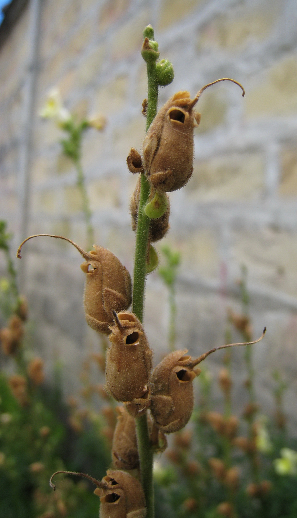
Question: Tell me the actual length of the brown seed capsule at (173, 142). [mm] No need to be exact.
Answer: About 13 mm.

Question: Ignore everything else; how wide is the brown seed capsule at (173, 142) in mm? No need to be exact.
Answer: About 6 mm.

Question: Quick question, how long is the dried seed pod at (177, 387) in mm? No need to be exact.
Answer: About 20 mm.

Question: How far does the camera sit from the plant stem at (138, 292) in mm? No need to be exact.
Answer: About 71 mm.

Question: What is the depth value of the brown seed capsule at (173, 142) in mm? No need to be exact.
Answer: About 65 mm.

